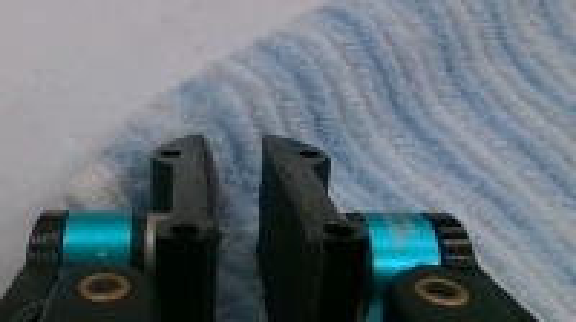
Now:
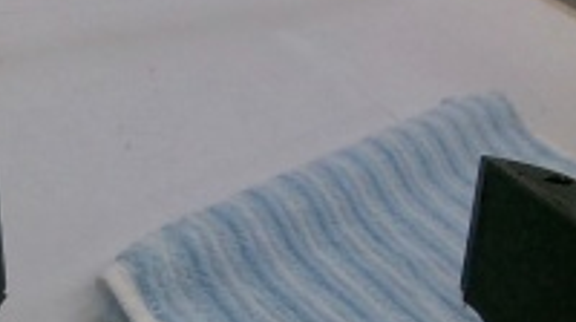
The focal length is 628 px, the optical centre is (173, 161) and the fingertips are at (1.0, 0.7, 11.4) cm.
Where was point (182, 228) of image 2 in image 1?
[214, 87]
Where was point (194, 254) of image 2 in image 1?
[233, 133]
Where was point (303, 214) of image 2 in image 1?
[421, 50]
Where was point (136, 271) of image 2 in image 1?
[125, 173]
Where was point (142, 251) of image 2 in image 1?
[142, 136]
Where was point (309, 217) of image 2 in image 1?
[430, 55]
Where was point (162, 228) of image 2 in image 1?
[180, 89]
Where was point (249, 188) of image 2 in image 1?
[328, 2]
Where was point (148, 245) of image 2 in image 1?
[154, 125]
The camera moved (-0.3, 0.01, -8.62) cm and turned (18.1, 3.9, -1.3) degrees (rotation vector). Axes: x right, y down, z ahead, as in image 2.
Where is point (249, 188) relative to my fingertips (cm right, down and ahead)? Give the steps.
Match in image 1: (328, 2)
Lens distortion: small
Corrected for the turn = (328, 2) rotated by (-18.1, -3.9, 1.3) degrees = (281, 207)
Disparity in x = 281 - 249 = 32 px
Pixels from centre = 281 - 173 = 108 px
Depth = (focal length · move right - pixels from centre · move ahead) / disparity = (628 · (-0.3) - 108 · (-8.62)) / 32 = (-188.4 - (-930.96)) / 32 = 742.56 / 32 = 23.2 cm
Right of the camera = (x - centre x) · depth / focal length = (249 - 173) · 23.2 / 628 = 2.8 cm
Down from the camera = (y - centre y) · depth / focal length = (188 - 161) · 23.2 / 628 = 1.0 cm
Offset = (right, down, depth) - fingertips = (2.8, 1.0, 23.2) - (1.0, 0.7, 11.4) = (1.8, 0.3, 11.8) cm
Would closing now pinch that exact spot? no
